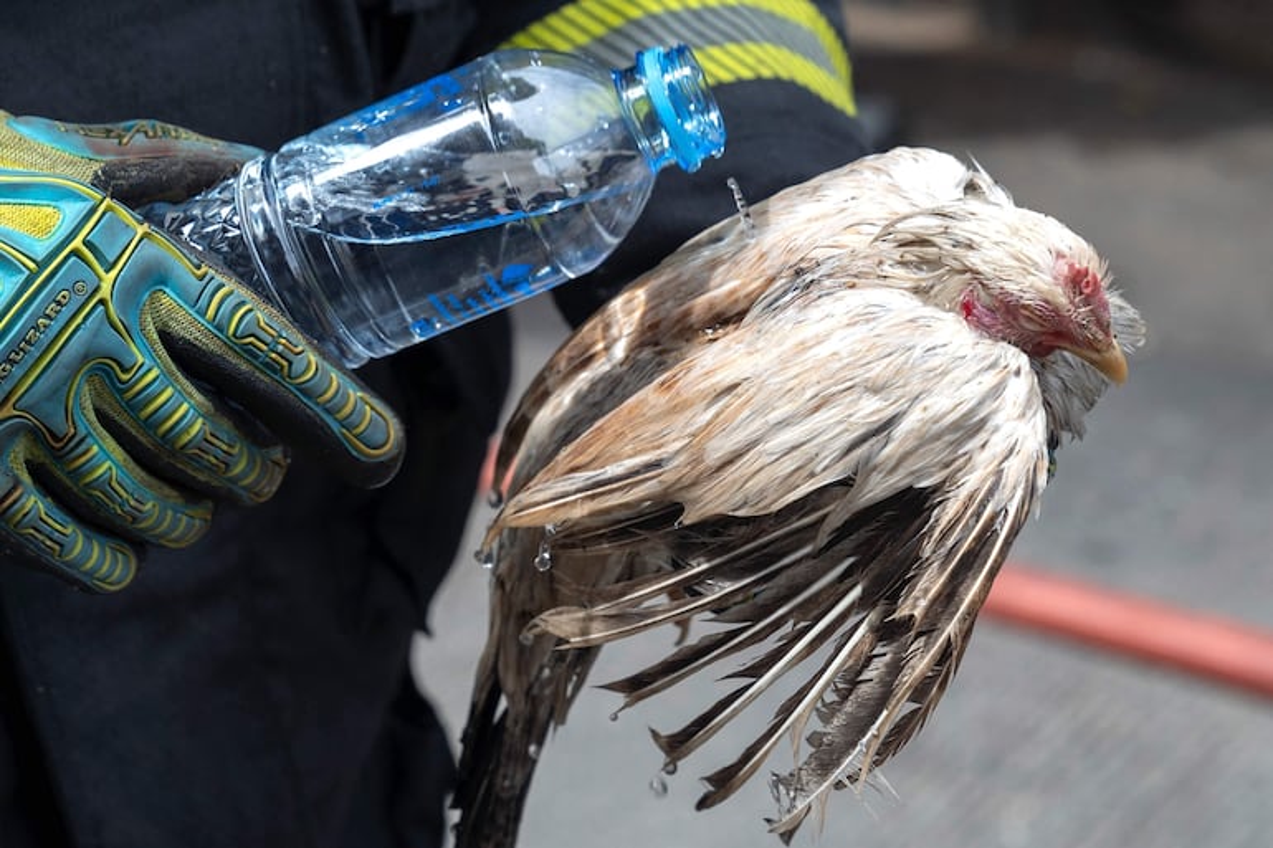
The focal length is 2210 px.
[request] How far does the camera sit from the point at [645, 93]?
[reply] About 65.8 centimeters
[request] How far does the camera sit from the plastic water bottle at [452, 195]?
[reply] About 68.7 centimeters
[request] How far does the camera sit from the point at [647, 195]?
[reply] About 69.7 centimeters
